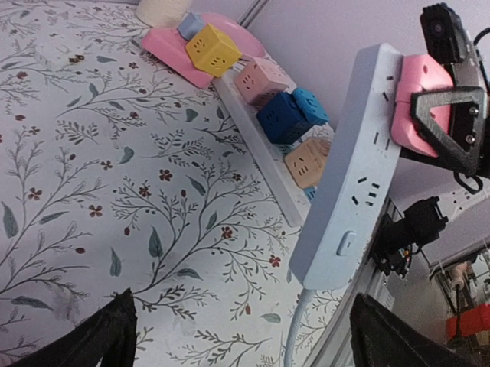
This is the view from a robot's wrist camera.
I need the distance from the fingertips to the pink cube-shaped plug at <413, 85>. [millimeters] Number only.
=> 157
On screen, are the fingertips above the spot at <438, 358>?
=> yes
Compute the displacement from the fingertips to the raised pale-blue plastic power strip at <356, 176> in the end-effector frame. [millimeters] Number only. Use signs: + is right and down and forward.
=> 69, -25, 74
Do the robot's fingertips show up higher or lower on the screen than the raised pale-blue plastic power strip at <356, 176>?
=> lower
